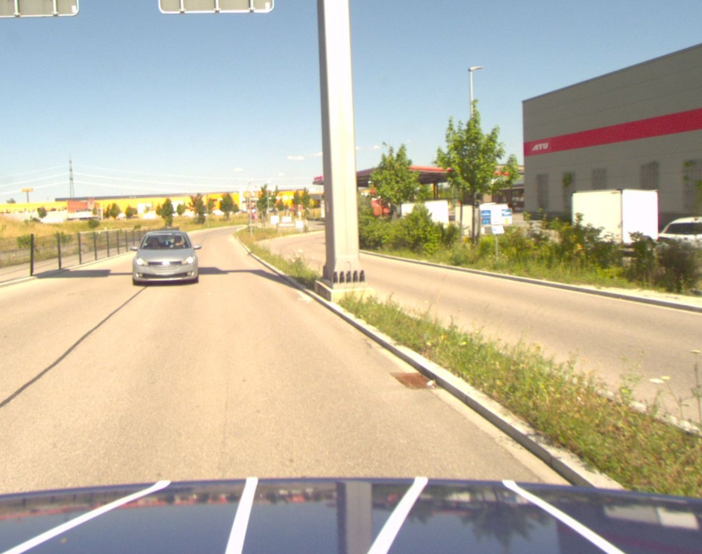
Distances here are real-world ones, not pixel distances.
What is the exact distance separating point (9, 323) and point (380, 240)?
58.3 feet

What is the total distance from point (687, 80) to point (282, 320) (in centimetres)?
2793

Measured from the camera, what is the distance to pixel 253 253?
26564 mm

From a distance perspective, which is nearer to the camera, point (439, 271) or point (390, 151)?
point (439, 271)

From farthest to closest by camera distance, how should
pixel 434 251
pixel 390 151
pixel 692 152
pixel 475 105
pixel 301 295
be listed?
pixel 692 152 → pixel 390 151 → pixel 434 251 → pixel 475 105 → pixel 301 295

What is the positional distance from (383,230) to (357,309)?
15.0 metres

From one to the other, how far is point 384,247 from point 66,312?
18.7 meters

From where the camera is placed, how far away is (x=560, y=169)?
36297 millimetres

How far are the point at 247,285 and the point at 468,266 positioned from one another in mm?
6663

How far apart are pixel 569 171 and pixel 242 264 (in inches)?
972

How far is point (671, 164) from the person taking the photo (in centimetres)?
2904

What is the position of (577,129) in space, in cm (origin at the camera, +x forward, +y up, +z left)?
(3451, 950, -1382)

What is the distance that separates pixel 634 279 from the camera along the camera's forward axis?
40.4 ft

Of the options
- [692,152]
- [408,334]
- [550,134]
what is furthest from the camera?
[550,134]

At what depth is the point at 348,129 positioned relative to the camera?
30.9 feet

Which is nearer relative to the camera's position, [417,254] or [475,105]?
[475,105]

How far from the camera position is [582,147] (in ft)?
112

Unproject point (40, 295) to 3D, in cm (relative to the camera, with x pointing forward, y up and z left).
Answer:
(1142, -51, 784)

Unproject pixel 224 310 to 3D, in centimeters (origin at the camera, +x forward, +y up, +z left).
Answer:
(957, -66, 252)

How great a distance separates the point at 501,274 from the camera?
14.2 metres

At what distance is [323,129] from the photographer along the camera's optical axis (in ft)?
31.6

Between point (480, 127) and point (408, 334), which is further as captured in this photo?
point (480, 127)

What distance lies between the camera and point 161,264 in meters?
12.2
